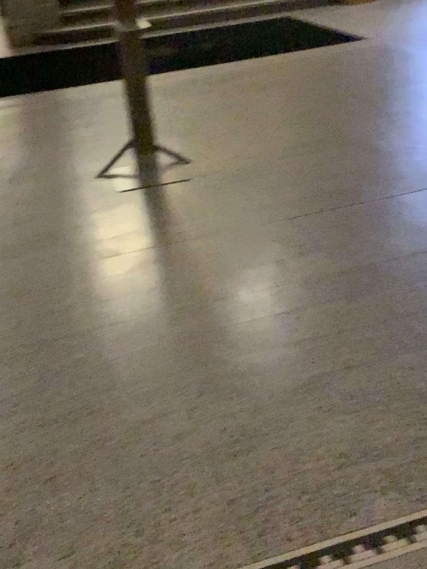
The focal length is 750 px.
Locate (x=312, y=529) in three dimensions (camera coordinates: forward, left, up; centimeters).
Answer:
(178, -23, -57)

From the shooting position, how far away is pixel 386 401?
219 cm

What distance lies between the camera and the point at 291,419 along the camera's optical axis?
2.17 m

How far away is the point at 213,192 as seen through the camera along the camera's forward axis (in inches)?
150

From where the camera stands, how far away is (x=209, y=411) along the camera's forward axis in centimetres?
224

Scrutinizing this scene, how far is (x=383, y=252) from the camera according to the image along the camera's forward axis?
302cm

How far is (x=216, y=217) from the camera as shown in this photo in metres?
3.52

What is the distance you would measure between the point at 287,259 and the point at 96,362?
37.1 inches

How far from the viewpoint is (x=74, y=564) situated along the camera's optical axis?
1.77 m

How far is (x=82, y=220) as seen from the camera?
364cm

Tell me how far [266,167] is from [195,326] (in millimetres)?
1652

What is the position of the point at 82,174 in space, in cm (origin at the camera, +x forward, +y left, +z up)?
(427, 75, 63)

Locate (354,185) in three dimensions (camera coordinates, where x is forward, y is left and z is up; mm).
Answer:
(3712, -704, 495)

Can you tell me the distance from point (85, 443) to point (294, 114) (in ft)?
10.8

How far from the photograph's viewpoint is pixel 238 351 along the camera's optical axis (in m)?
2.50
